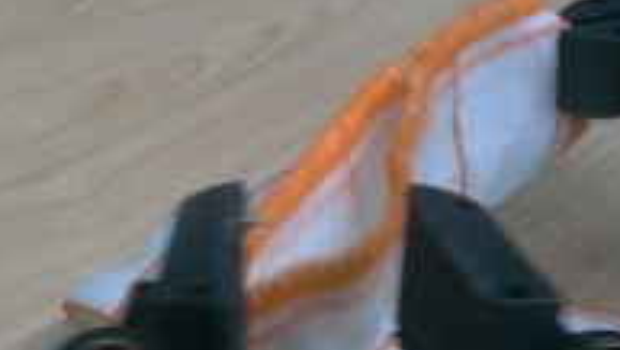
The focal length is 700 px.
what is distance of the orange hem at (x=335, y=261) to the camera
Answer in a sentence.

The camera is separated from the orange hem at (x=335, y=261) by 11.5 centimetres.

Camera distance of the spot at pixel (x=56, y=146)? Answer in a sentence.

The distance between the camera and the spot at pixel (x=56, y=146) comes out to 24.6 centimetres.

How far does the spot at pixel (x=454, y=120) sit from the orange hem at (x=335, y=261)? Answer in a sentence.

The Euclidean distance from the orange hem at (x=335, y=261) to the spot at pixel (x=454, y=120) measures 5.9 centimetres.

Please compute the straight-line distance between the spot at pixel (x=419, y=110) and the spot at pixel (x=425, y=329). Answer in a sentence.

In the real scene, the spot at pixel (x=419, y=110) and the spot at pixel (x=425, y=329) are separated by 6.3 centimetres, point to point.

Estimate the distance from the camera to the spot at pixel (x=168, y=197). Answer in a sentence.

The photo places the spot at pixel (x=168, y=197) at a depth of 24.1 centimetres.

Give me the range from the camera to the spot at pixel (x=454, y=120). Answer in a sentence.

Along the camera's viewing axis, the spot at pixel (x=454, y=120) is 16.0 centimetres out.

